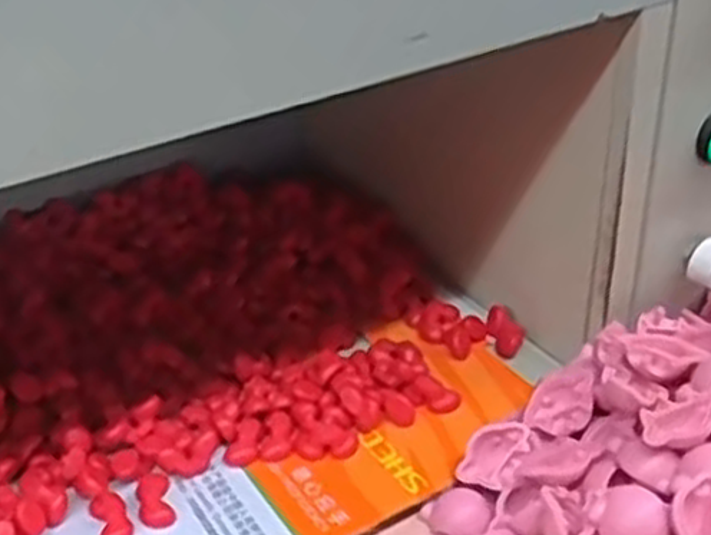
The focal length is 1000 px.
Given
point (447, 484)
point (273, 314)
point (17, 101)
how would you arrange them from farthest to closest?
point (273, 314) → point (447, 484) → point (17, 101)

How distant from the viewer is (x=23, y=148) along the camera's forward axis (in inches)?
11.77

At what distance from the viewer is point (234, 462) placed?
0.490m

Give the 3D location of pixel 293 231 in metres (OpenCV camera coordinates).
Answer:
(-0.039, -0.022, 0.620)

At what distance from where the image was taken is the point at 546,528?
42.6 cm

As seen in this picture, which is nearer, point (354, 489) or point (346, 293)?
point (354, 489)

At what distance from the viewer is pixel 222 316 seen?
0.569 metres

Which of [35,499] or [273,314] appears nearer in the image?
[35,499]

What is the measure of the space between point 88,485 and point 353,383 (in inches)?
5.38

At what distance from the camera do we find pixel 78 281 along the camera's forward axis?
0.591 metres

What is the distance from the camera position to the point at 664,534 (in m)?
0.410

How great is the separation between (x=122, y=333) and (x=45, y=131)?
27.4cm

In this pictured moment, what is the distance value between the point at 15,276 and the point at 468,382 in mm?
267

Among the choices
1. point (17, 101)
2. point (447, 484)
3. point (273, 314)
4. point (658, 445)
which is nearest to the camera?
point (17, 101)

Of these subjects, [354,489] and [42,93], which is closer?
[42,93]

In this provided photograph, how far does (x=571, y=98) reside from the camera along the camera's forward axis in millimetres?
487

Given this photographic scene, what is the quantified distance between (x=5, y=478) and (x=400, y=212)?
11.34 inches

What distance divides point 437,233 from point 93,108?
33.4 cm

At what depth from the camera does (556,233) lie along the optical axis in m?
0.533

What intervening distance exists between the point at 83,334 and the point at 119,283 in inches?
1.59

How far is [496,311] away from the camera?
570 mm

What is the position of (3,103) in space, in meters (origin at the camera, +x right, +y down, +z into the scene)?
(-0.105, -0.049, 0.290)

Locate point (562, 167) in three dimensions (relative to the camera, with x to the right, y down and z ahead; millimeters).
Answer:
(104, -51, 513)
